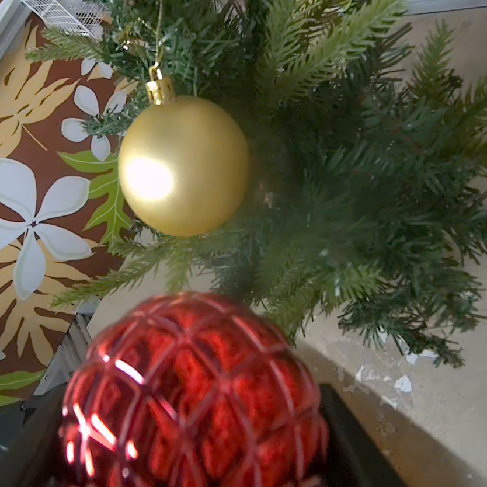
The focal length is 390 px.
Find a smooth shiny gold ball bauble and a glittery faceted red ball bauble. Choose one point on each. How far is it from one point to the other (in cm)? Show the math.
Smooth shiny gold ball bauble: at (183, 154), depth ≈ 15.4 cm
Glittery faceted red ball bauble: at (194, 431), depth ≈ 6.3 cm
Difference in the image plane ≈ 4.8 cm
Depth difference = 15.4 - 6.3 = 9.1 cm
Total distance = √(difference in the image plane² + depth difference²) = √(4.8² + 9.1²) = 10.3 cm
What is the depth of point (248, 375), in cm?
6.7
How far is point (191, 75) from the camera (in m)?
0.196
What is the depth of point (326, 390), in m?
0.078
